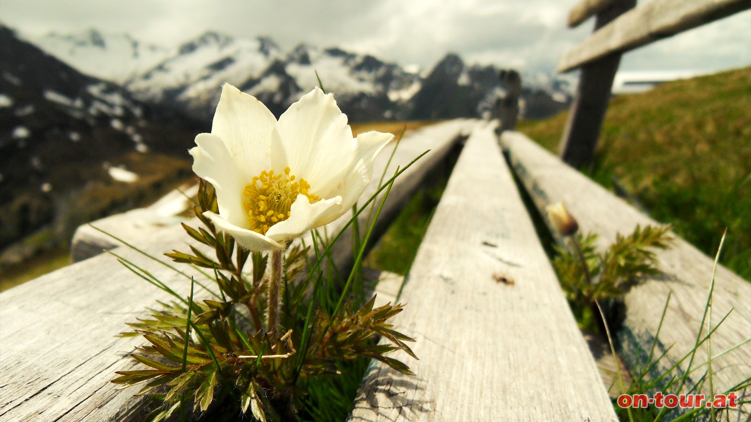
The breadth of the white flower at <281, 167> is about five centimetres.
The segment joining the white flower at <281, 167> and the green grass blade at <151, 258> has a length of four centimetres.
